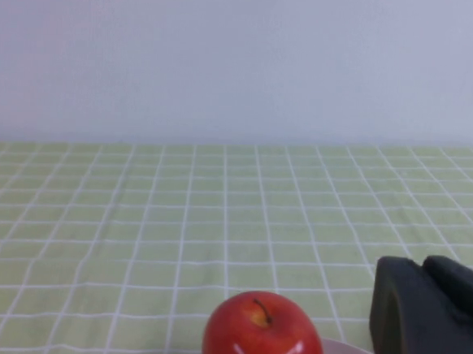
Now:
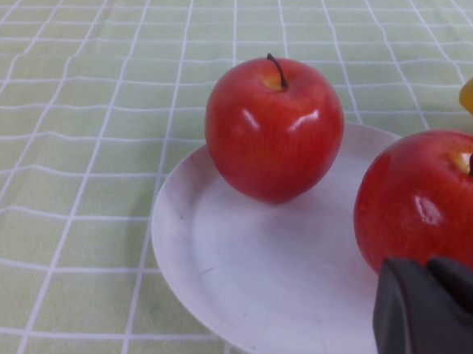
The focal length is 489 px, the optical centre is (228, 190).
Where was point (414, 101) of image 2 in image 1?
hidden
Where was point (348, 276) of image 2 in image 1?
out of view
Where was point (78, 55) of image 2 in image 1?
[88, 258]
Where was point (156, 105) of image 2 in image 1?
[157, 312]
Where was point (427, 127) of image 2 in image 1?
hidden
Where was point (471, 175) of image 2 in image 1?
out of view
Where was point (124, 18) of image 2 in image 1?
[129, 218]
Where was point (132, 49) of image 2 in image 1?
[135, 251]
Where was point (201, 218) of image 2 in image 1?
out of view
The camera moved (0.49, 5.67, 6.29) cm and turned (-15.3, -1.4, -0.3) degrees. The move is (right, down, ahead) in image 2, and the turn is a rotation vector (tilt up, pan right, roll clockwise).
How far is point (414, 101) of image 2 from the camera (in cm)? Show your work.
In image 1: hidden, so can't triangulate
Depth by eye ≈ 39.6 cm
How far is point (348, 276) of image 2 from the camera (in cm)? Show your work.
In image 1: out of view, so can't triangulate
Depth by eye ≈ 26.3 cm
